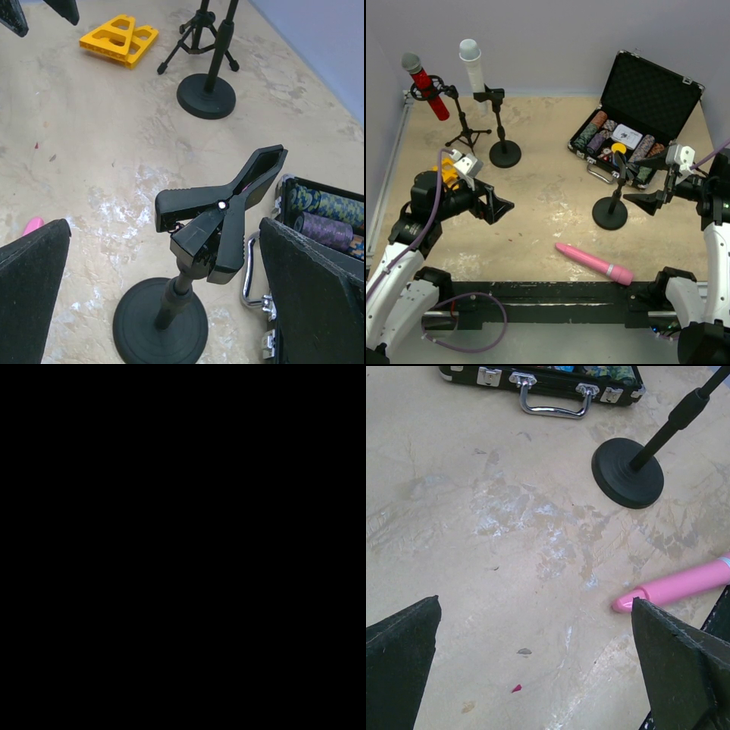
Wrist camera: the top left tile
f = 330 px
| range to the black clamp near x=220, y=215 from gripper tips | 0.032m |
